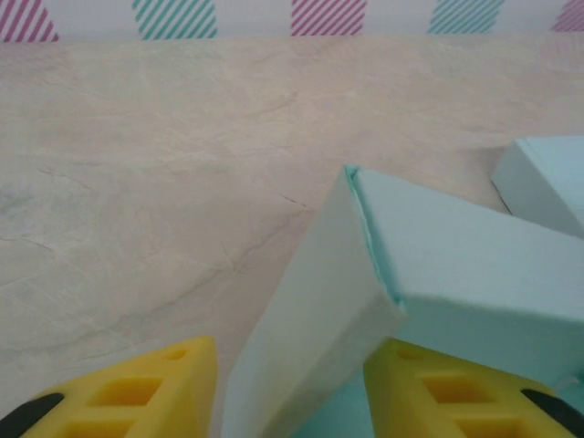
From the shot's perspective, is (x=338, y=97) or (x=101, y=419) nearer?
(x=101, y=419)

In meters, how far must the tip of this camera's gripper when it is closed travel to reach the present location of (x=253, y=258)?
0.14

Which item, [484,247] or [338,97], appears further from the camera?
[338,97]

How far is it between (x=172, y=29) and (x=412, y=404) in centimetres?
45.1

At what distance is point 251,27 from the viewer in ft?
1.37

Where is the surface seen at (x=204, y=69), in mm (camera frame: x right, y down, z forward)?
(-84, -155, 367)

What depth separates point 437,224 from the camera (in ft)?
0.25

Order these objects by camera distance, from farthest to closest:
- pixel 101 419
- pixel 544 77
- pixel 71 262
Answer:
pixel 544 77
pixel 71 262
pixel 101 419

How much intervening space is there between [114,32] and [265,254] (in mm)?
337

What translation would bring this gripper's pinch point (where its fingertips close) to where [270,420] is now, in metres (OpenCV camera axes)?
(-0.005, 0.019, 0.004)

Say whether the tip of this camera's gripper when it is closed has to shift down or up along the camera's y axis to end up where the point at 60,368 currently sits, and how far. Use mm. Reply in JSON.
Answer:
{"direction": "down", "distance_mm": 42}

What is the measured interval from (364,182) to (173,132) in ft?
0.86

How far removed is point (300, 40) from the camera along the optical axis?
412mm

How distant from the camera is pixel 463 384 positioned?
7.1 centimetres

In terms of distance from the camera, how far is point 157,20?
39.6cm

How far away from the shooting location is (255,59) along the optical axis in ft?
1.26

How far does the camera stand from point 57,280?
0.22 metres

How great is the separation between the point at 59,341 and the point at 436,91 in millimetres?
373

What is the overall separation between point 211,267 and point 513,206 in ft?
0.71

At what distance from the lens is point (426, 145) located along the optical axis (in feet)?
1.00

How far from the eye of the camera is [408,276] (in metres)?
0.06

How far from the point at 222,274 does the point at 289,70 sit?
244 mm

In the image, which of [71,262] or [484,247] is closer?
[484,247]

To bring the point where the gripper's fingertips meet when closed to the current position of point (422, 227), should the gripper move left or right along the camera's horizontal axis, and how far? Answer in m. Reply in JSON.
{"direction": "right", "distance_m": 0.027}

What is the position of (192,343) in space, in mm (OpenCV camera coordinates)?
(-23, 29, 85)

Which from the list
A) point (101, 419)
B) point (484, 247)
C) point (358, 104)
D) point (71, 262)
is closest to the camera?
point (101, 419)

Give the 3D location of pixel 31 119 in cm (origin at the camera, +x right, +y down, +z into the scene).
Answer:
(-22.3, -8.7, 30.9)
